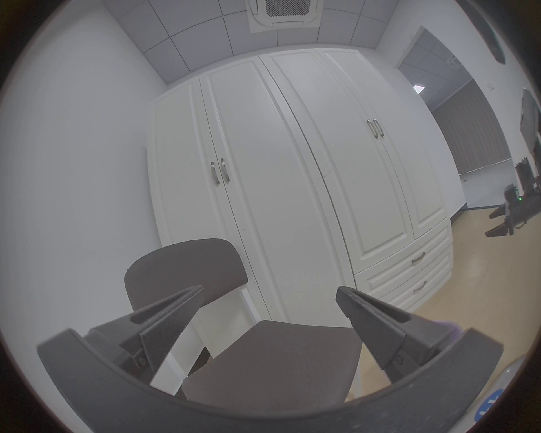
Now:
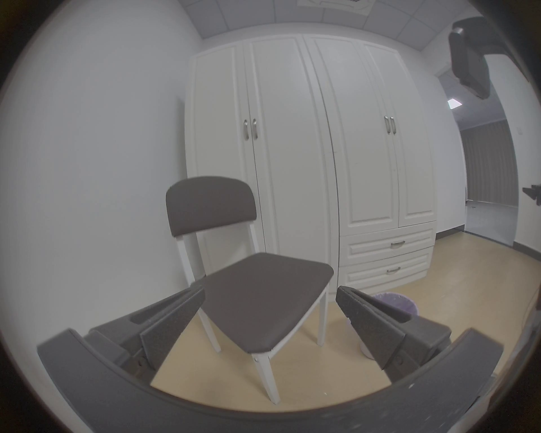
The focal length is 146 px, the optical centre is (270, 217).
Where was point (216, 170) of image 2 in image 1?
[190, 228]
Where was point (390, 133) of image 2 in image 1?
[378, 137]
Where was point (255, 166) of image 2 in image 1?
[234, 215]
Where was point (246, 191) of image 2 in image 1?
[228, 251]
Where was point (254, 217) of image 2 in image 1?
[245, 280]
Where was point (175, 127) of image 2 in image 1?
[145, 182]
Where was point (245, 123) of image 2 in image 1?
[212, 165]
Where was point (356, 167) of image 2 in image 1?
[353, 187]
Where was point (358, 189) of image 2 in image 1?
[362, 212]
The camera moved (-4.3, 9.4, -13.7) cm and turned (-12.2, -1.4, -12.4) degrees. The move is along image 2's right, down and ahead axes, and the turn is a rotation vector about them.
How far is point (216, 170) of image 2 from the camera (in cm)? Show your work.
Match in image 1: (190, 228)
Lens distortion: too large to triangulate
Depth ≈ 72.7 cm
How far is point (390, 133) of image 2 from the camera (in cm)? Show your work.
Match in image 1: (378, 137)
Lens distortion: too large to triangulate
Depth ≈ 61.3 cm
